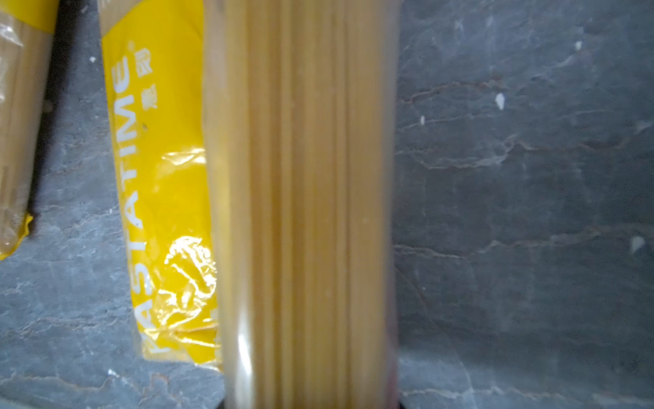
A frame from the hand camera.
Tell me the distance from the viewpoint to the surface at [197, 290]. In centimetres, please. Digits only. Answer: 10.4
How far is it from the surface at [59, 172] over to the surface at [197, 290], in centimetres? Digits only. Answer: 12.9
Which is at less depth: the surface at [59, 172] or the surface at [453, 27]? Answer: surface at [453, 27]
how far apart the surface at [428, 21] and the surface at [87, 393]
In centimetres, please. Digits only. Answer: 29.4
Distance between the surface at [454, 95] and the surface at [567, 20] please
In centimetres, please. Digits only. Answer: 4.8
